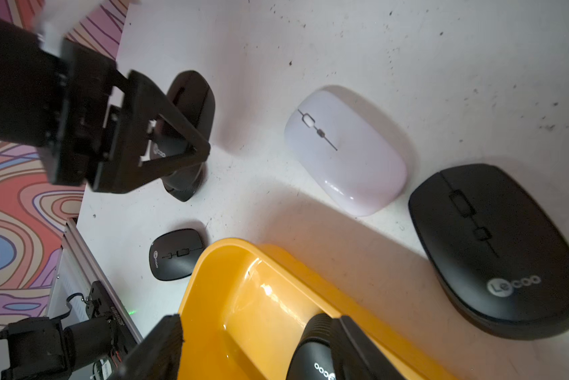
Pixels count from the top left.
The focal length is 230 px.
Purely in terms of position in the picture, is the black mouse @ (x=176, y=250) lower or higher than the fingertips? The black mouse @ (x=176, y=250) is higher in the picture.
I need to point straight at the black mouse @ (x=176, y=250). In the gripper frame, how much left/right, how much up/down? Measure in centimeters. Move 10.9 centimeters left and 9.0 centimeters down.
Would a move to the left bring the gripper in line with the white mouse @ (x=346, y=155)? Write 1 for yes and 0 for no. 0
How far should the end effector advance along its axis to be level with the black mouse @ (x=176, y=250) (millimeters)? That'd be 163 millimeters.
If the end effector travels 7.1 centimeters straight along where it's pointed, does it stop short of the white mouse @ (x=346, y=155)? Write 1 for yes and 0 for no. 1
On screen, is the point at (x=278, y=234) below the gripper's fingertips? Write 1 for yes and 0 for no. 0.
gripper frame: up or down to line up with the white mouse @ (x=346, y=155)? Move up.
